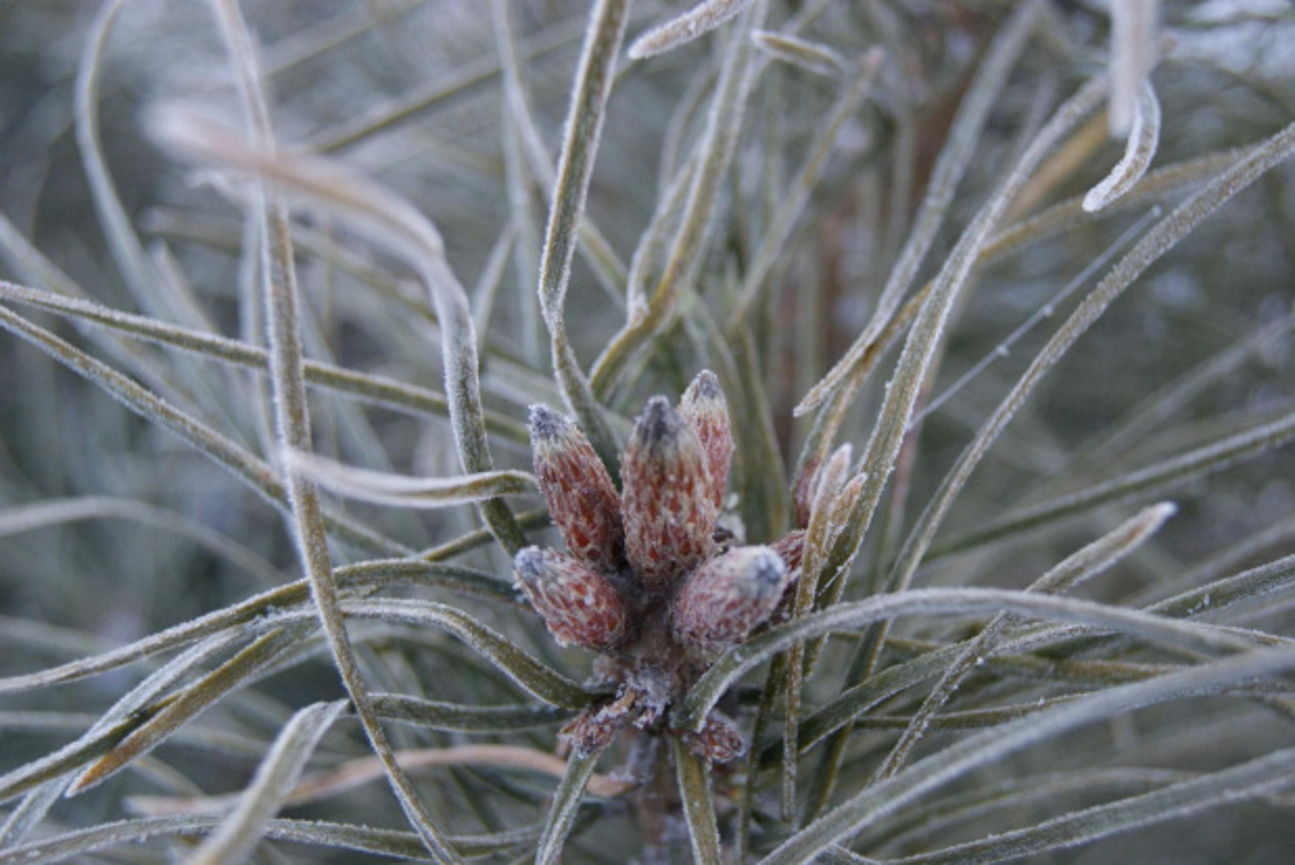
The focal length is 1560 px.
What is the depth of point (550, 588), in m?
0.111
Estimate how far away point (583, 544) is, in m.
0.118
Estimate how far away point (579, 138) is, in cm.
10.5
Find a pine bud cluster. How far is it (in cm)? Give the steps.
Pixel: (648, 560)
Opposite edges: (648, 402), (665, 728)
Size in the image = sqrt((665 - 648)**2 + (728 - 402)**2) = 326 px
Physical size ~ 2.4 cm
Depth = focal length * physical size / size in the image = 1560 * 2.4 / 326 = 11.5 cm
